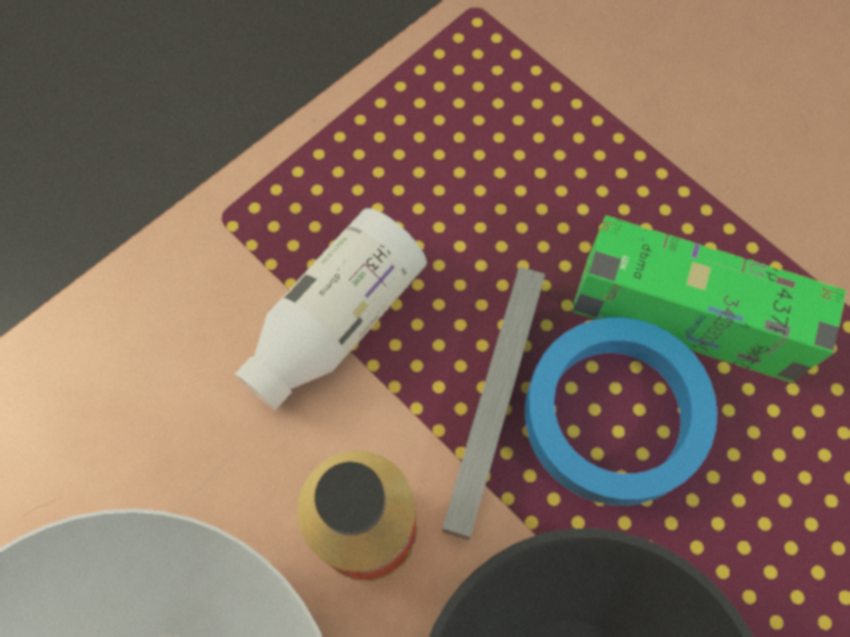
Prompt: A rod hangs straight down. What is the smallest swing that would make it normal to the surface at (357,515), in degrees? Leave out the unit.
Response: 0

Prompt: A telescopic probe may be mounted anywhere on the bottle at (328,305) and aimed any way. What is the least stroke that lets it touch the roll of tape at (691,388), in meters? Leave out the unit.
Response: 0.087

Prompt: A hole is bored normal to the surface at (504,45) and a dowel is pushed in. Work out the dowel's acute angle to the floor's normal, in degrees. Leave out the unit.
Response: 0

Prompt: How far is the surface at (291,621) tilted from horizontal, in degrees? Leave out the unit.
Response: 59

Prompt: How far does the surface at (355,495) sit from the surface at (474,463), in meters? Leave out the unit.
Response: 0.122

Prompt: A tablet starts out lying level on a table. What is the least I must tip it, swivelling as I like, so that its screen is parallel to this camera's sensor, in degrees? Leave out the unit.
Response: 20

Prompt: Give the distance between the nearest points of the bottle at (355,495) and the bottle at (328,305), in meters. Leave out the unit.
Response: 0.053

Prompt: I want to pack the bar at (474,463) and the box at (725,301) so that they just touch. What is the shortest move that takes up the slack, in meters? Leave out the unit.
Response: 0.022

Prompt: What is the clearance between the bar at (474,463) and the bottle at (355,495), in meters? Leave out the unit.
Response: 0.014

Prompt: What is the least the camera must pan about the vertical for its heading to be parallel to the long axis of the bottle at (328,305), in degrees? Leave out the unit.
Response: 40

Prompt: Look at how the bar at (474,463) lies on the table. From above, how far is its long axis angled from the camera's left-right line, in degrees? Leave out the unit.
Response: 73

